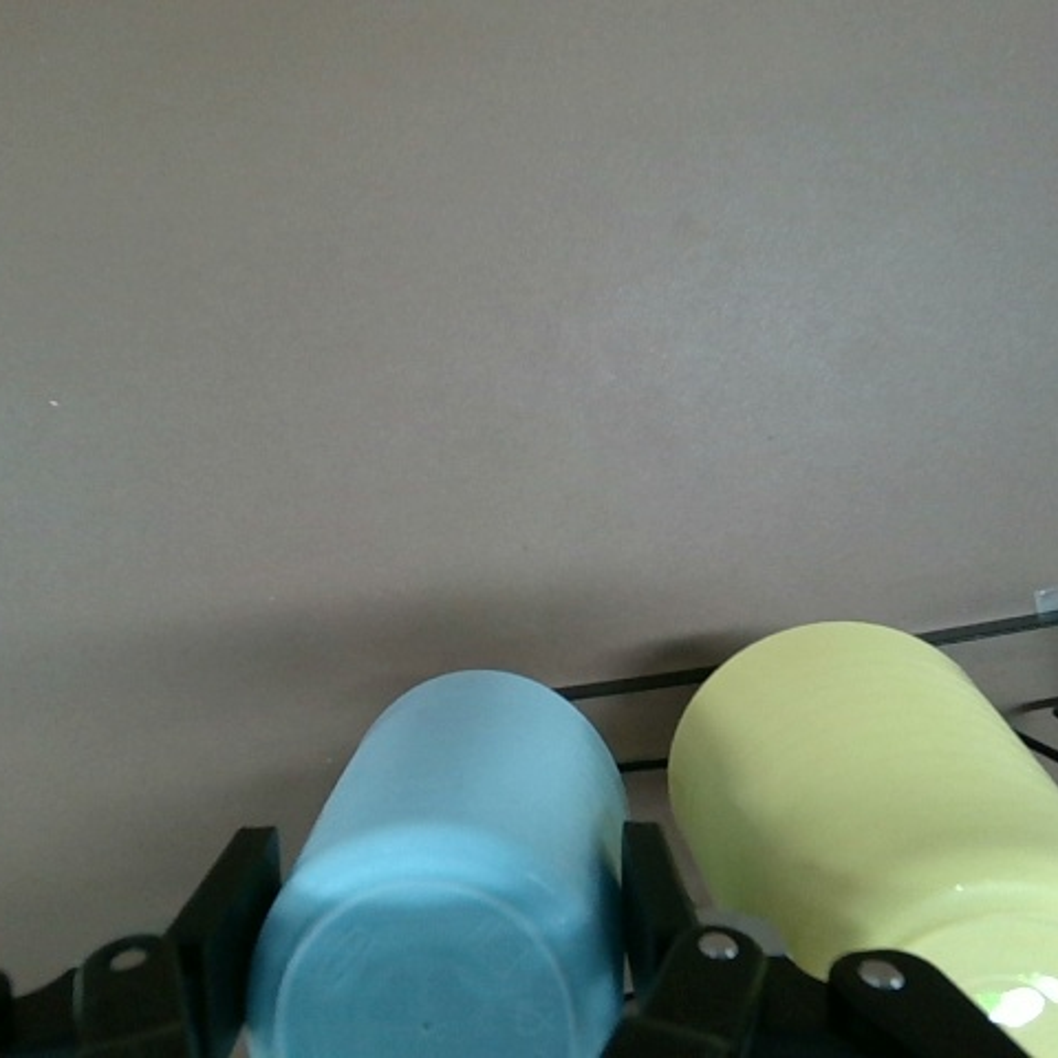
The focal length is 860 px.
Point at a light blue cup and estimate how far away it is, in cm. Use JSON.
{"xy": [446, 913], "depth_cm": 11.8}
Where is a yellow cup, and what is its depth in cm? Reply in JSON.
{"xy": [858, 799], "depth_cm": 14.2}
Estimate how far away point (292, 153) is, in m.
0.281
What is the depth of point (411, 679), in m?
0.289
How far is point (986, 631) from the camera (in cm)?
27.4
